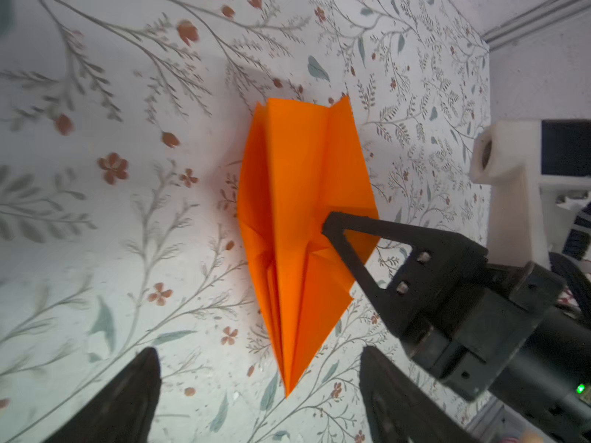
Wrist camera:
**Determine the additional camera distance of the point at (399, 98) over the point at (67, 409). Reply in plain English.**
The point at (399, 98) is farther by 235 mm.

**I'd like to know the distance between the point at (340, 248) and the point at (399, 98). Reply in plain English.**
Straight line: 270 mm.

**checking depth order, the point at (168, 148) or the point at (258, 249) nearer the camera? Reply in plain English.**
The point at (168, 148), by the look of it.

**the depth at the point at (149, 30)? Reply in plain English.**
I'd estimate 149 mm.

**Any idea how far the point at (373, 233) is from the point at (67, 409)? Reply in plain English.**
My estimate is 204 mm.

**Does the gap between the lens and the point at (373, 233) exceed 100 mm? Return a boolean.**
true

